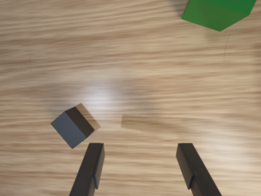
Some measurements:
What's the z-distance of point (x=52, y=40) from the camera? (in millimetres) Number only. 184
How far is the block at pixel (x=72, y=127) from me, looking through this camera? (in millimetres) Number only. 175
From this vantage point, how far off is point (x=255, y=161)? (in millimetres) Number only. 178
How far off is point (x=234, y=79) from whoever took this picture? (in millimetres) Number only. 164
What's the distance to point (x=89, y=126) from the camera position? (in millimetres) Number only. 195
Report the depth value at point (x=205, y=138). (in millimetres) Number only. 181
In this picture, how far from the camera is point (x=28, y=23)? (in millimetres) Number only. 184
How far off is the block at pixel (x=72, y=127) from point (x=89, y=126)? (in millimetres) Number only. 26
